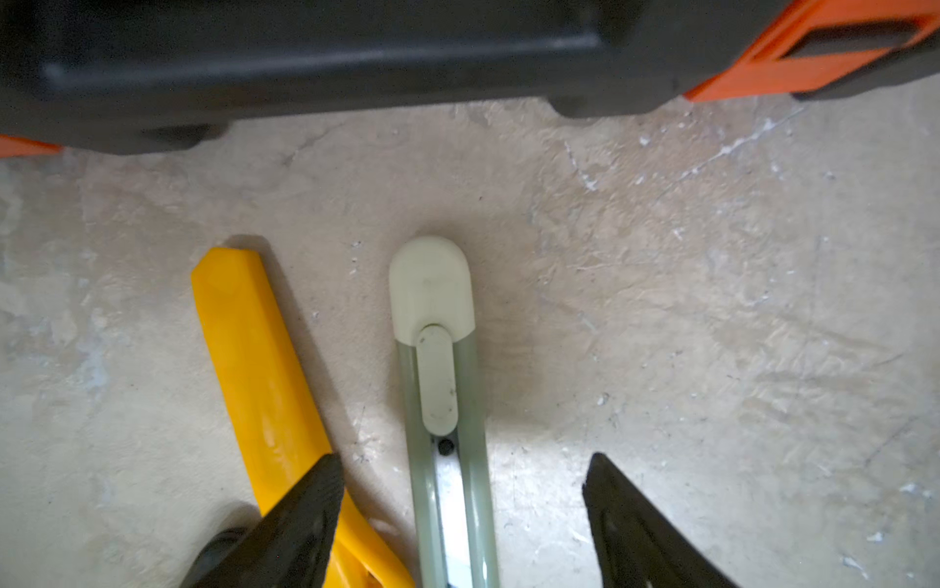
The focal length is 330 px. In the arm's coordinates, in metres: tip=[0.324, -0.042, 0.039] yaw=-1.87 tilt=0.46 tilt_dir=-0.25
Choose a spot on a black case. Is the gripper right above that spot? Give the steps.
Black case: at (356, 60)
Where the gripper would land: (467, 450)
Error right in the picture ≈ -0.023 m
Error up in the picture ≈ 0.095 m
Picture right, in the arm's axes = (cos(yaw), sin(yaw)) = (cos(-1.87), sin(-1.87)) = (-0.295, -0.956)
Picture up, in the arm's axes = (-sin(yaw), cos(yaw)) = (0.956, -0.295)
Move = error right × picture right + error up × picture up = -0.023 × (-0.295, -0.956) + 0.095 × (0.956, -0.295) = (0.098, -0.006) m
New position = tip + move = (0.324, -0.042) + (0.098, -0.006) = (0.422, -0.048) m
Distance to move = √(0.098² + (-0.006)²) = 0.098 m
Lined up (within 0.02 m)? 0.098 ≥ 0.02, so no
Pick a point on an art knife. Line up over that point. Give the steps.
Art knife: at (437, 366)
Where the gripper would land: (467, 450)
Error right in the picture ≈ -0.009 m
Error up in the picture ≈ 0.026 m
Picture right, in the arm's axes = (cos(yaw), sin(yaw)) = (cos(-1.87), sin(-1.87)) = (-0.295, -0.956)
Picture up, in the arm's axes = (-sin(yaw), cos(yaw)) = (0.956, -0.295)
Move = error right × picture right + error up × picture up = -0.009 × (-0.295, -0.956) + 0.026 × (0.956, -0.295) = (0.028, 0.001) m
New position = tip + move = (0.324, -0.042) + (0.028, 0.001) = (0.352, -0.041) m
Distance to move = √(0.028² + 0.001²) = 0.028 m
Lined up already (within 0.02 m)? 0.028 ≥ 0.02, so no
